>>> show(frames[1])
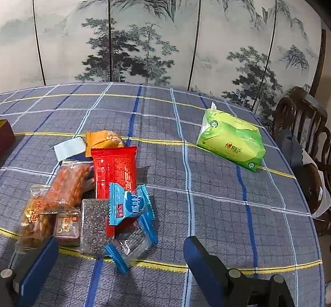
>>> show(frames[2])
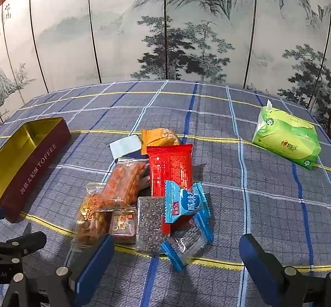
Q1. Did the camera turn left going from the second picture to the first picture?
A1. no

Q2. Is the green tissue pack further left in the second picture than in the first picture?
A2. no

